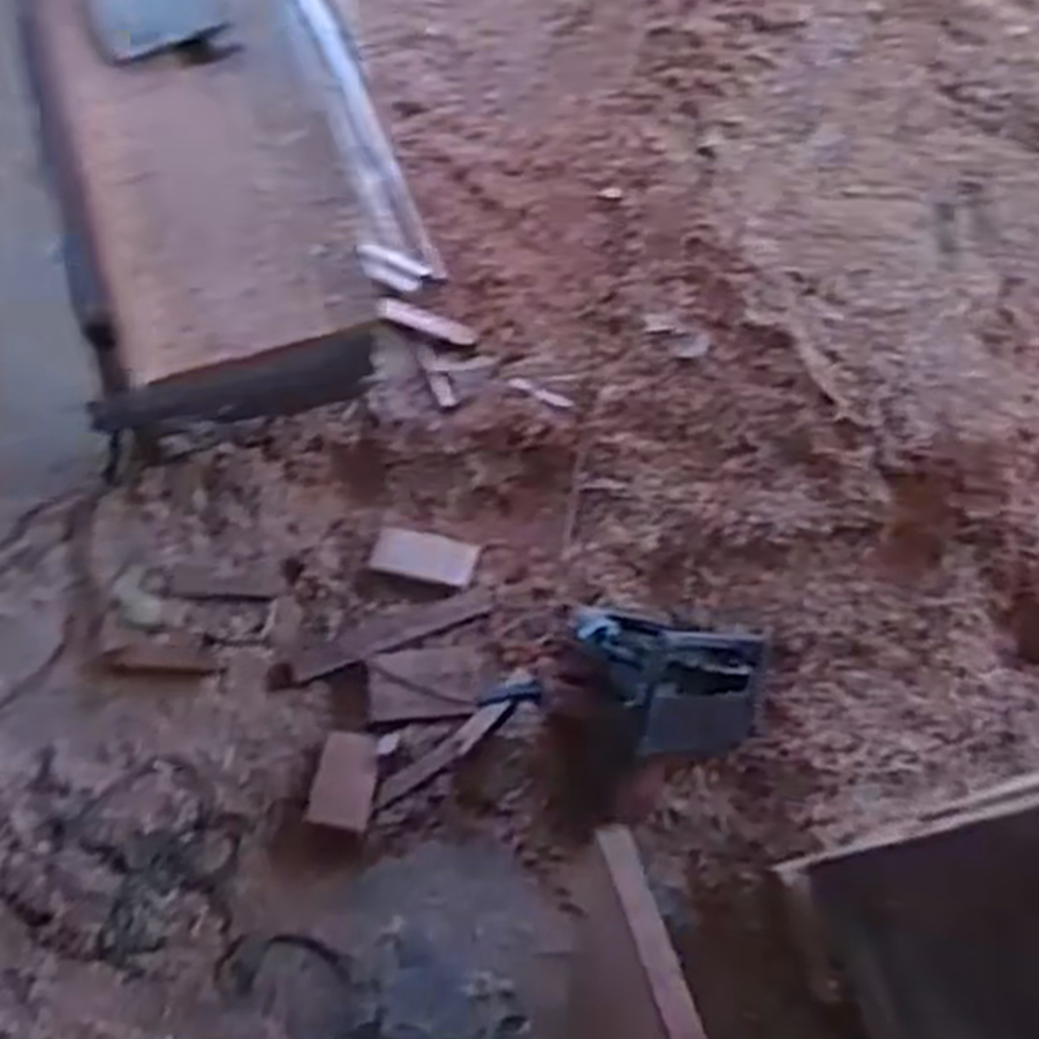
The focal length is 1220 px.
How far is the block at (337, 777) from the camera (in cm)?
145.7
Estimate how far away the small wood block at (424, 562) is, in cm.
155.7
